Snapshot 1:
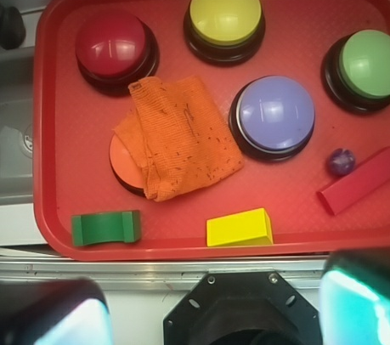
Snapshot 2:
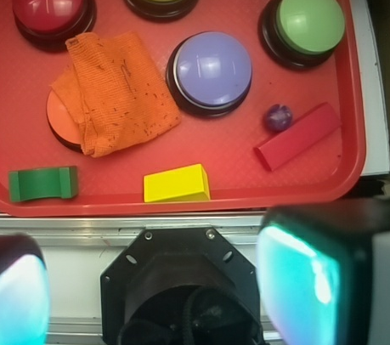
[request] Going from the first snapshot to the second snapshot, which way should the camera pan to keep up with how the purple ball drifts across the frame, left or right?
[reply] left
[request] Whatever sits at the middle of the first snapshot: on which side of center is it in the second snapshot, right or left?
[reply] left
